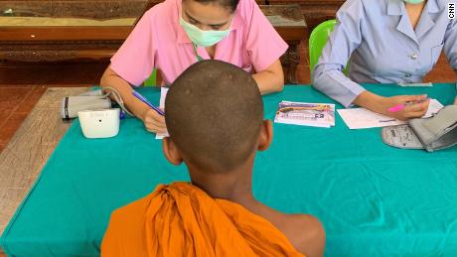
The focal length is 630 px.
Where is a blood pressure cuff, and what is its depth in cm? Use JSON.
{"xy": [83, 103], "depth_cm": 198.7}
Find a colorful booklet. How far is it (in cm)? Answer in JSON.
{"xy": [306, 114], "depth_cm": 197.4}
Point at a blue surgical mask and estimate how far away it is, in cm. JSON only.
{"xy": [203, 35], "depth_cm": 194.1}
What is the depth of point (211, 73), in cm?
134.1
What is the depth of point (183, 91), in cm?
133.4
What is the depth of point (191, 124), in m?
1.333
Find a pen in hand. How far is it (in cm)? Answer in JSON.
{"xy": [147, 102], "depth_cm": 193.6}
